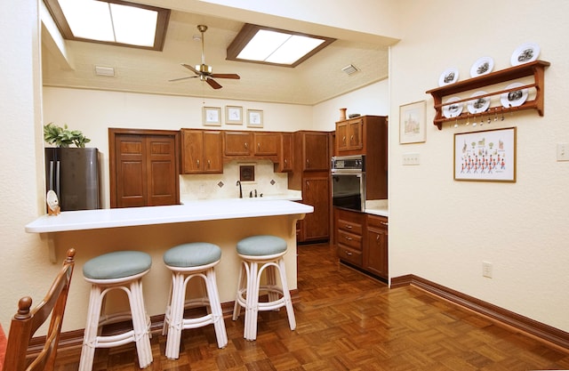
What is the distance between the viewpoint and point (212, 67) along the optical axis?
15.6 ft

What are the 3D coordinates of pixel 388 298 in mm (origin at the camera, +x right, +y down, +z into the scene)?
(953, 1031, 2918)

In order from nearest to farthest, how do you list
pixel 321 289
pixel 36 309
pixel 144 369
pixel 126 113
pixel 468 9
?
pixel 36 309, pixel 144 369, pixel 468 9, pixel 321 289, pixel 126 113

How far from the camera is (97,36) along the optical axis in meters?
3.82

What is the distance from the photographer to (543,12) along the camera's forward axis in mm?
2113

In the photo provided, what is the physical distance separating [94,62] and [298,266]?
12.7ft

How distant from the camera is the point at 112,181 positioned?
4.79m

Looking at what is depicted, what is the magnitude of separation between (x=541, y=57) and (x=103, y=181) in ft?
17.0

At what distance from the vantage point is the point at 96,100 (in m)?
4.71

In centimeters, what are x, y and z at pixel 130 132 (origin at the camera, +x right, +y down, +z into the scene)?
(-237, -82, 490)

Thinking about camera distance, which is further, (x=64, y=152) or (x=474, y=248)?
(x=64, y=152)

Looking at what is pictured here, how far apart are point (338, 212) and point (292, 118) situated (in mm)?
2396

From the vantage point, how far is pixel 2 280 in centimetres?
205

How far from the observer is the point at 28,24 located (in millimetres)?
2053

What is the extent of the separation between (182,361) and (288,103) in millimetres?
4872

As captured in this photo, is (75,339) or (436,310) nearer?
(75,339)

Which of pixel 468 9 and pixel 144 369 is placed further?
pixel 468 9

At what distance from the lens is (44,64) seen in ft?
13.4

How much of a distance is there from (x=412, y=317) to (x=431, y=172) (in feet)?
4.20

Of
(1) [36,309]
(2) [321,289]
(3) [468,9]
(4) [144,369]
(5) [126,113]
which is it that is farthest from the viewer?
(5) [126,113]

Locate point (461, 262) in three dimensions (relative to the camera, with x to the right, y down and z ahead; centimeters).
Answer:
(150, 65, 270)

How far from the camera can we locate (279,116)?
598 cm

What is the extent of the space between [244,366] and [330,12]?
9.49ft
